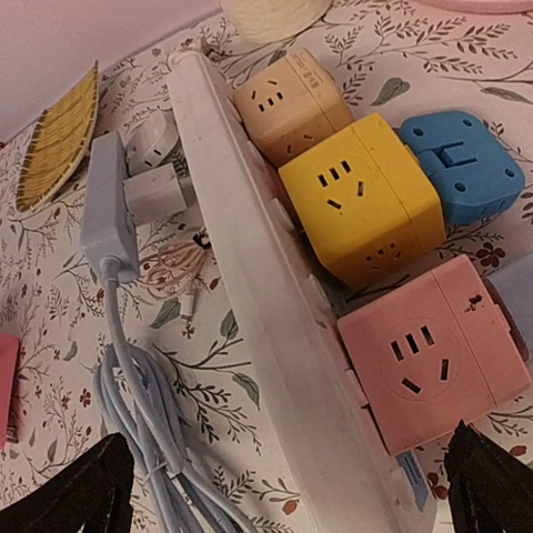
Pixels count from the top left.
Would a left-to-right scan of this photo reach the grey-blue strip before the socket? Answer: yes
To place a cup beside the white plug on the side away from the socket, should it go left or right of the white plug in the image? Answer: left
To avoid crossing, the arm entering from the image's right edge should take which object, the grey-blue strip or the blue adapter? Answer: the blue adapter
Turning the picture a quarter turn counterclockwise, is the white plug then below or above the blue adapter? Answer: below
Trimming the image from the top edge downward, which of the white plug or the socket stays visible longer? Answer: the socket
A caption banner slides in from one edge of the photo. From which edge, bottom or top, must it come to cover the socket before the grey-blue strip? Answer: bottom
